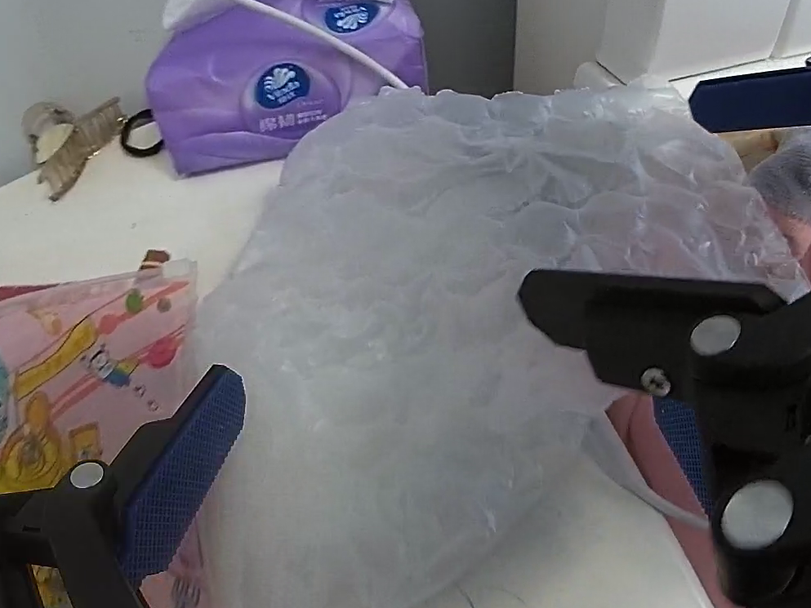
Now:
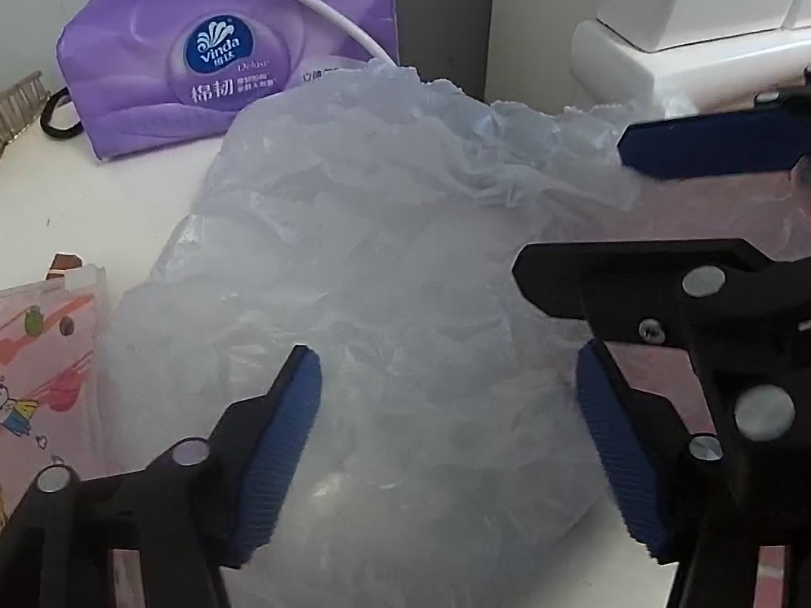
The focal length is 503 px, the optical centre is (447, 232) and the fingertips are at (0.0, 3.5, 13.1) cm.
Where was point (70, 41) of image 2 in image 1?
[157, 78]
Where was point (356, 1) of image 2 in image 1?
[393, 52]
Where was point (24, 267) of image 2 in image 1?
[112, 260]
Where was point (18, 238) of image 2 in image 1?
[104, 237]
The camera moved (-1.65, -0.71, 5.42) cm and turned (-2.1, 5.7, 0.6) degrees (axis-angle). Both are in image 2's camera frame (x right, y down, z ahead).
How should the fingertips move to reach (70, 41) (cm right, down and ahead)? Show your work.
Same point in image 1: (157, 78)
Lens distortion: too large to triangulate
Depth ≈ 18.0 cm
Right of the camera ≈ -18.3 cm
Down from the camera ≈ -9.3 cm
From the fingertips = (right, down, depth) - fingertips = (-18.3, -9.3, 18.0) - (0.0, 3.5, 13.1) = (-18.3, -12.8, 4.9) cm
Between the fingers? no
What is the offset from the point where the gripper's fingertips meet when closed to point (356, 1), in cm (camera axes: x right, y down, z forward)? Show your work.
Same point in image 1: (393, 52)
Lens distortion: too large to triangulate
Depth ≈ 19.5 cm
Right of the camera ≈ -3.9 cm
Down from the camera ≈ -9.8 cm
From the fingertips = (right, down, depth) - fingertips = (-3.9, -9.8, 19.5) - (0.0, 3.5, 13.1) = (-3.9, -13.3, 6.4) cm
Between the fingers? no
